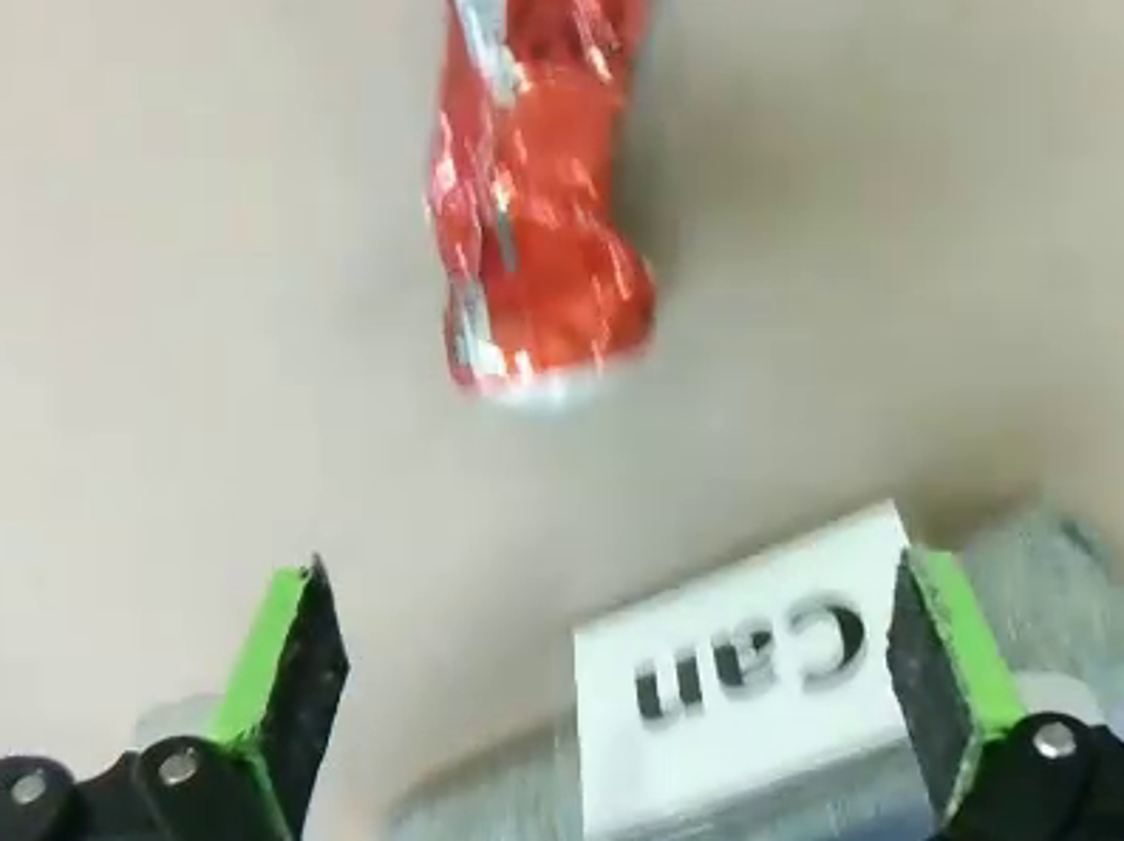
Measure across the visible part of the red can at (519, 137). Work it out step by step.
Actual span ≈ 4.6 cm
Endpoints: (435, 140), (622, 135)
Apparent span = √((622 − 435)² + (140 − 135)²) = 187 px
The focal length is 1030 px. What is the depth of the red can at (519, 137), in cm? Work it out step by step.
Depth = focal length × actual span / apparent span = 1030 × 4.6 / 187 = 25.3 cm
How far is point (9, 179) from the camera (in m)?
0.30
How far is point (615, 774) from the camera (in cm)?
27.8
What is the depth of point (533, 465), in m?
0.31
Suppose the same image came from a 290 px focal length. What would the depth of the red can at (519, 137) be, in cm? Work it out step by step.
Depth = focal length × actual span / apparent span = 290 × 4.6 / 187 = 7.1 cm
